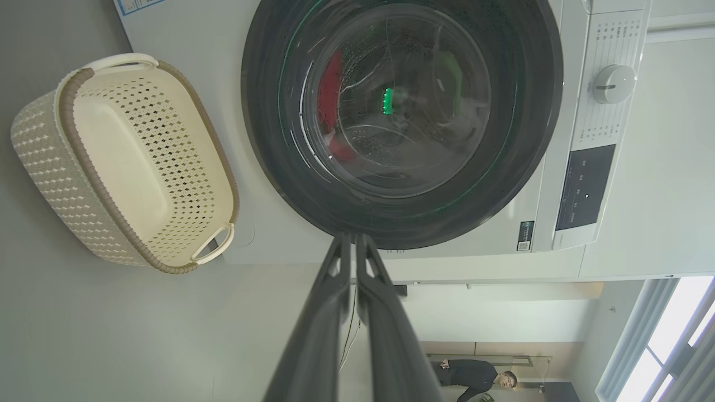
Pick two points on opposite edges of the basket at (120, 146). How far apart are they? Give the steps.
True span ≈ 29.0 cm
Opposite edges: (72, 72), (197, 265)
Apparent span = √((197 - 72)² + (265 - 72)²) = 230 px
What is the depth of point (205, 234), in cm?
48.7
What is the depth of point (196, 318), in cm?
62.0
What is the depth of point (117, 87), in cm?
37.7
